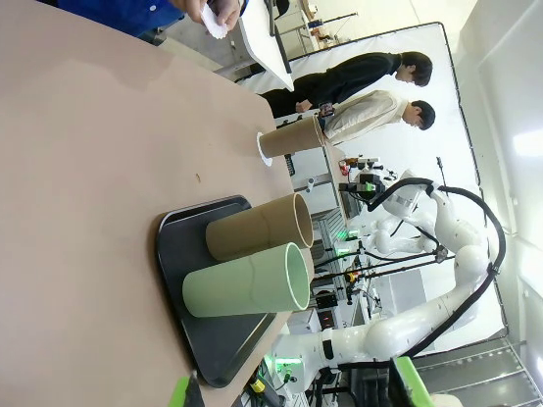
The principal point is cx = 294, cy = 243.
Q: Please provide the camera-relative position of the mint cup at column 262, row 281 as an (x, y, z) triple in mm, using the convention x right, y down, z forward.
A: (-40, 45, 408)
